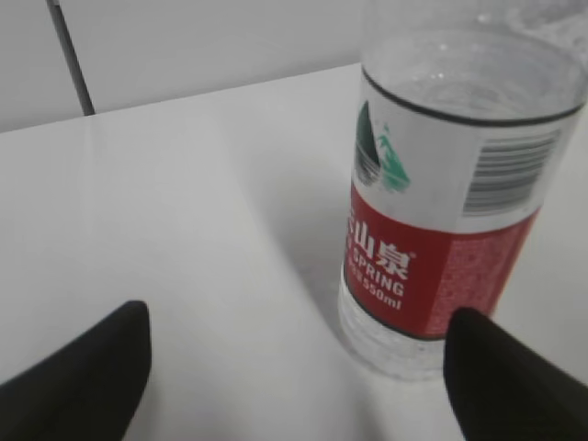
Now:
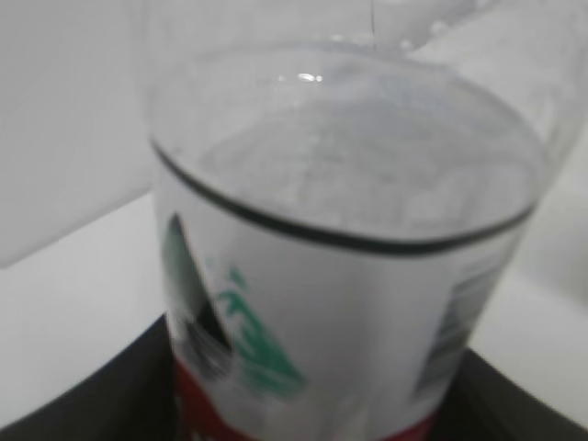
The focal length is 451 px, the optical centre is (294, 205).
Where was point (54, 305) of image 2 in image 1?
[160, 145]
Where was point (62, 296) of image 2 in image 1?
[168, 140]
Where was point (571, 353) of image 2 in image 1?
[573, 265]
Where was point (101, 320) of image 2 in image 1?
[196, 162]
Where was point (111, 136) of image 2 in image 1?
[231, 28]
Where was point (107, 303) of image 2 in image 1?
[203, 153]
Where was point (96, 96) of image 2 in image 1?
out of view
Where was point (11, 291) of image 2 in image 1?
[127, 128]
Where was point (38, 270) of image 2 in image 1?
[149, 119]
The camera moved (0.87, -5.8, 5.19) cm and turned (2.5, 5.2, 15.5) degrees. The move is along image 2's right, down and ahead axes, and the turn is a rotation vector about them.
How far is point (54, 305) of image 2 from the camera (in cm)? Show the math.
Match in image 1: (160, 145)
Lens distortion: small
Without the rotation = (160, 145) rotated by (-2.5, -5.2, -15.5) degrees = (106, 208)
Parallax in y = 208 − 305 = -97 px
Pixels from centre = 208 − 205 = 3 px
Depth = (focal length × move down − pixels from centre × move ahead) / parallax = (451 × (-5.8) − 3 × 5.19) / (-97) = (-2615.8 − 15.57) / (-97) = -2631.37 / (-97) = 27.1 cm
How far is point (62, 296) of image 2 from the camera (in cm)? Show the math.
Match in image 1: (168, 140)
Lens distortion: small
Without the rotation = (168, 140) rotated by (-2.5, -5.2, -15.5) degrees = (113, 201)
Parallax in y = 201 − 296 = -95 px
Pixels from centre = 201 − 205 = -4 px
Depth = (focal length × move down − pixels from centre × move ahead) / parallax = (451 × (-5.8) − (-4) × 5.19) / (-95) = (-2615.8 − (-20.76)) / (-95) = -2595.04 / (-95) = 27.3 cm
